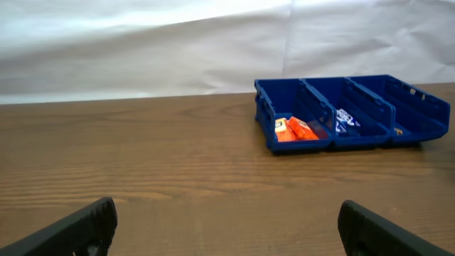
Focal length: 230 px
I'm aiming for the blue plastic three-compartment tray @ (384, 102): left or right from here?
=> Right.
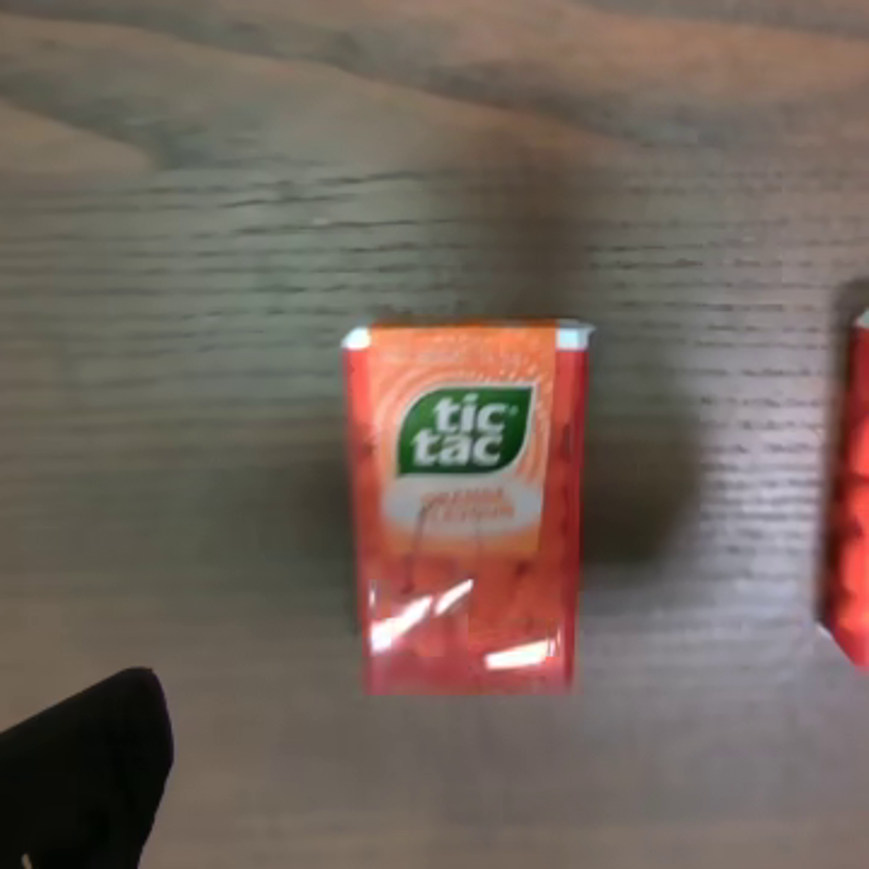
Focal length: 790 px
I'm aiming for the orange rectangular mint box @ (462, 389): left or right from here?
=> Left.
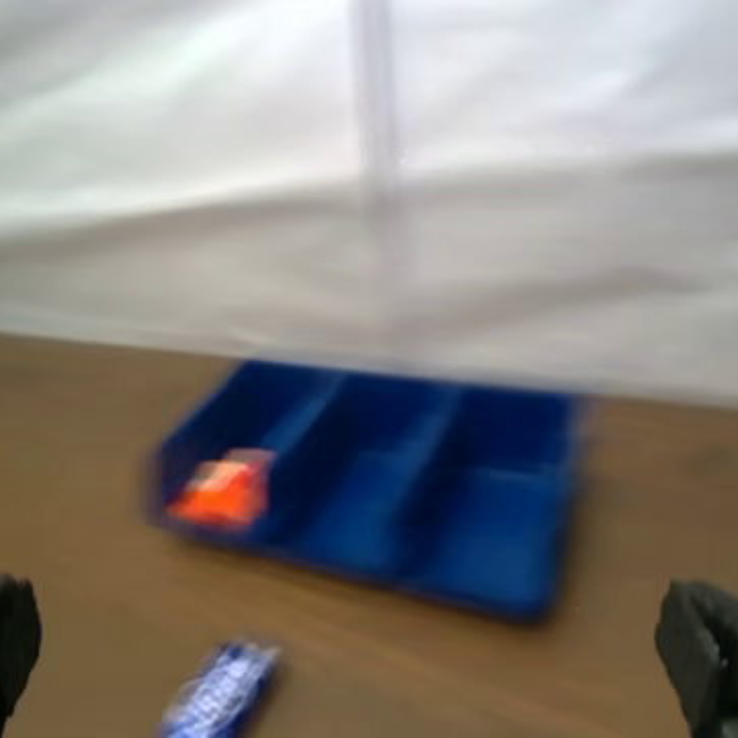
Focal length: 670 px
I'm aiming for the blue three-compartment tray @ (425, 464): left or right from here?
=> Right.
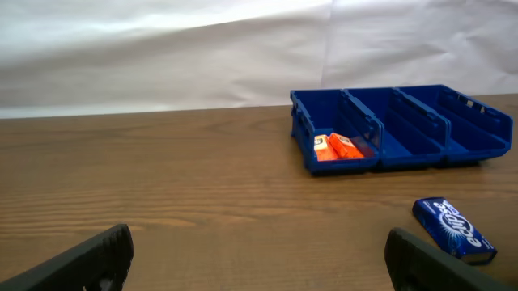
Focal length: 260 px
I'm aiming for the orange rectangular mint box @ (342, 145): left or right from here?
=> Right.
